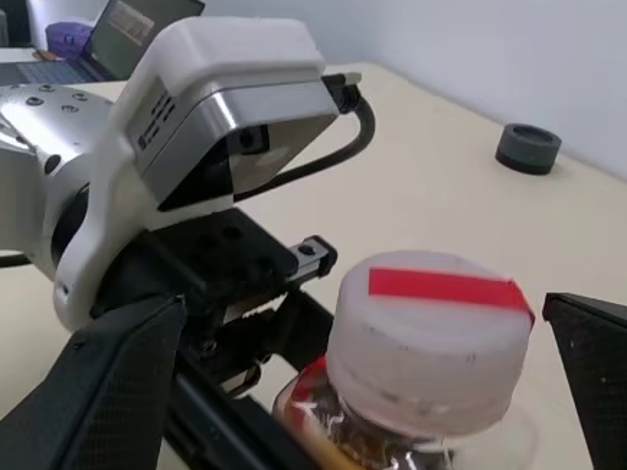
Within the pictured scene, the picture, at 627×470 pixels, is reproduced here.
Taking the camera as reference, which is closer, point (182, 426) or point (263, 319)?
point (182, 426)

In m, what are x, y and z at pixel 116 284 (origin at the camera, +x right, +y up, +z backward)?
(-0.060, -0.015, -0.172)

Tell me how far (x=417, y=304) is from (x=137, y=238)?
0.326 feet

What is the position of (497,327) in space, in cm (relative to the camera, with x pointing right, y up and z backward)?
(3.3, -1.7, -10.1)

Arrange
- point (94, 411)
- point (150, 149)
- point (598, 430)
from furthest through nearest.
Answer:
point (150, 149) → point (598, 430) → point (94, 411)

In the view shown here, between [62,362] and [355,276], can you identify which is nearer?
[62,362]

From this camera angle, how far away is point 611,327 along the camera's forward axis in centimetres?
8.4

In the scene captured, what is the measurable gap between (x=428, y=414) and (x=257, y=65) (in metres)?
0.083

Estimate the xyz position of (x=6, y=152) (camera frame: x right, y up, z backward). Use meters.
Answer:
(-0.099, 0.027, -0.181)

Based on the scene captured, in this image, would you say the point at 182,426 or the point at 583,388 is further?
the point at 182,426

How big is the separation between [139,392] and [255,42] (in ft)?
0.284

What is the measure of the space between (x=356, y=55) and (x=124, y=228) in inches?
29.01

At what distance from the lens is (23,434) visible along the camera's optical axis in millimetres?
62

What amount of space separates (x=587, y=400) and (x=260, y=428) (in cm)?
6.7

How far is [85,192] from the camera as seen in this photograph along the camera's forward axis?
0.184 metres

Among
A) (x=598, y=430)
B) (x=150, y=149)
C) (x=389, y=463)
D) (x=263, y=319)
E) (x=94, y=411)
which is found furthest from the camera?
(x=263, y=319)

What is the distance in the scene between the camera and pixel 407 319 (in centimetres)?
10.2

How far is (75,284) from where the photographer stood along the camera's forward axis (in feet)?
0.568

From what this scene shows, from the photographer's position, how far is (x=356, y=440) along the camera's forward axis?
0.114 metres

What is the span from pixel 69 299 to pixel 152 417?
0.106 m

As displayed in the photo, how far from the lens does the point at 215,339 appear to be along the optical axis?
0.177 meters

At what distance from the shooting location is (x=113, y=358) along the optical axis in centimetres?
7.3

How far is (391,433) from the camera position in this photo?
0.111 meters
